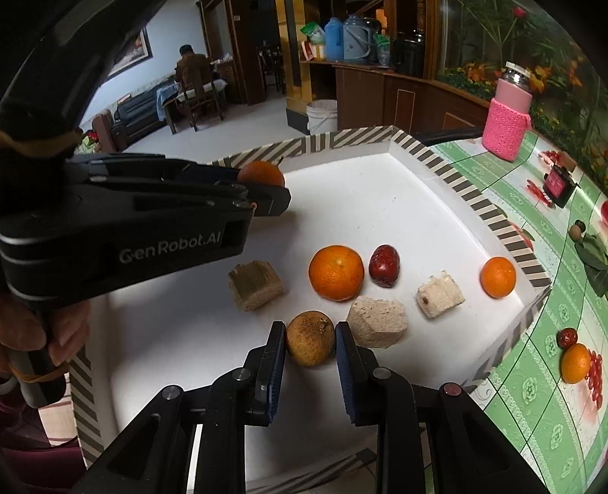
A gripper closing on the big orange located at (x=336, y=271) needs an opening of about 3 centimeters.
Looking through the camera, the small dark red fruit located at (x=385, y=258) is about 14 centimeters away.
